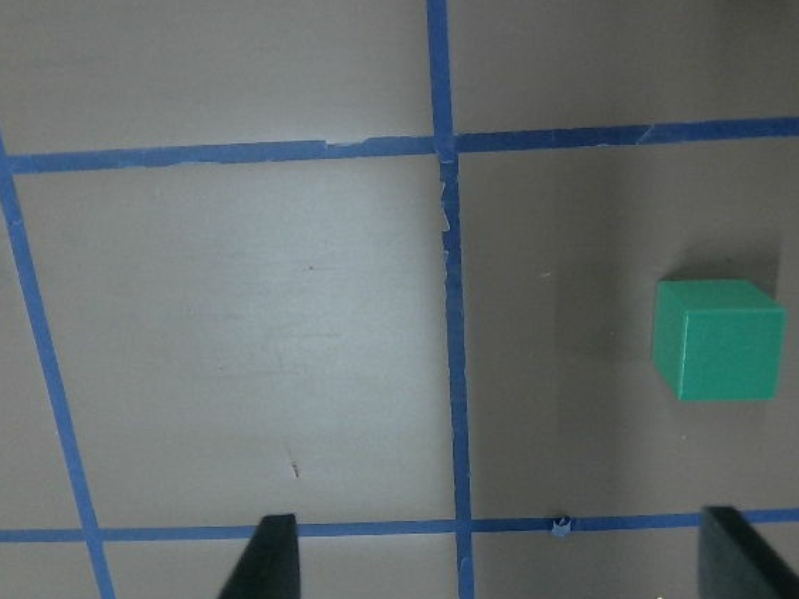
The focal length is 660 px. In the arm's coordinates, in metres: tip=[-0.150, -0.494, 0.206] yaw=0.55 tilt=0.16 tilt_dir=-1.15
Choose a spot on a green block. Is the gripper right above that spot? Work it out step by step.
Green block: pixel (720, 328)
Spot straight below the gripper: (474, 286)
Gap right in the image: about 0.119 m
Gap up in the image: about -0.009 m
Image right, in the arm's axes = (cos(yaw), sin(yaw)) = (cos(0.55), sin(0.55)) = (0.853, 0.523)
Image up, in the arm's axes = (-sin(yaw), cos(yaw)) = (-0.523, 0.853)
Move = gap right * image right + gap up * image up = 0.119 * (0.853, 0.523) + (-0.009) * (-0.523, 0.853) = (0.106, 0.055) m
Target = tip + move = (-0.150, -0.494) + (0.106, 0.055) = (-0.044, -0.439) m
Length of the move = sqrt(0.106^2 + 0.055^2) = 0.119 m
Lined up (within 0.02 m)? 0.119 >= 0.02, so no
